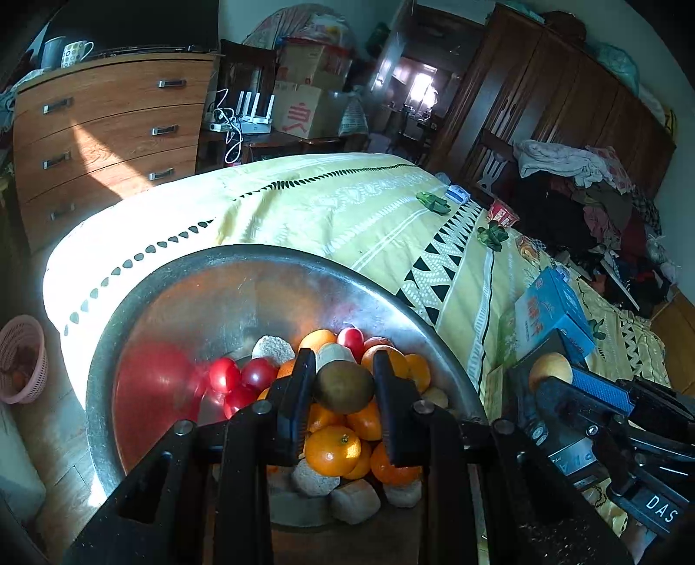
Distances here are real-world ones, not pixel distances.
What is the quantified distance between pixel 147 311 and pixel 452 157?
2179 mm

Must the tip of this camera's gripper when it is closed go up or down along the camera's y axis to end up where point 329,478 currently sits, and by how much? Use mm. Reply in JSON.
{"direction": "down", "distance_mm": 95}

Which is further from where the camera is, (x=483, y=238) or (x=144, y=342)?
(x=483, y=238)

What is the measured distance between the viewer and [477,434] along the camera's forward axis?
0.07 meters

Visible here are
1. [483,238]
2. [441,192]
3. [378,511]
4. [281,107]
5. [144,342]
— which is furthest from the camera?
[281,107]

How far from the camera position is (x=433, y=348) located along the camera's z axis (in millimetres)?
249

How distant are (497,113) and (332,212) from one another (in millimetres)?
1908

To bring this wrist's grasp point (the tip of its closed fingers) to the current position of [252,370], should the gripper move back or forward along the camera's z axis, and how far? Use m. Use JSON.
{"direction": "forward", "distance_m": 0.059}

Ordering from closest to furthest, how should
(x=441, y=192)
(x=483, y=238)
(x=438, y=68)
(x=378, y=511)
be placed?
(x=378, y=511) < (x=483, y=238) < (x=441, y=192) < (x=438, y=68)

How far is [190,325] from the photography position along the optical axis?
0.565 feet

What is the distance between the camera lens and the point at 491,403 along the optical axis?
0.27 metres

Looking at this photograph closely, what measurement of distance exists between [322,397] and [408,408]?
0.121 feet

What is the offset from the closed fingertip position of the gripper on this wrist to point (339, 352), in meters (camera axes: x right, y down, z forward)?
(-0.005, 0.012, 0.068)

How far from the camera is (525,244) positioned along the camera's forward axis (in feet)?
2.89

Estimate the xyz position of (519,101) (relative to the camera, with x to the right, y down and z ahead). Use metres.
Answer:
(1.283, -1.401, 1.299)

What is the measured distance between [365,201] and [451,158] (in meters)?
1.65

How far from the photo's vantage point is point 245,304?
0.22 m

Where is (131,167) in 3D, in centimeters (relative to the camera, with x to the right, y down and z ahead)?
(-75.3, -42.9, 63.4)

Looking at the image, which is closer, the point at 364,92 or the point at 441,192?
the point at 441,192

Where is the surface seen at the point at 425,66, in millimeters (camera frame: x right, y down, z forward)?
(1229, -3481, 2953)

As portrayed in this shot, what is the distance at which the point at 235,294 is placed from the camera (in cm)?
21.1

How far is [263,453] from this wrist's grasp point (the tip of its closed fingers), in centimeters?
7.3

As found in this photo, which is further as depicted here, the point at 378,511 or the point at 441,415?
the point at 378,511

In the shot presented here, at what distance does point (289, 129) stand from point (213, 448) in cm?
162.7

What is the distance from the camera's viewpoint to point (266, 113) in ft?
3.79

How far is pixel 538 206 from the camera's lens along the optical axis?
123.7cm

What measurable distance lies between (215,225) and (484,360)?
1.369ft
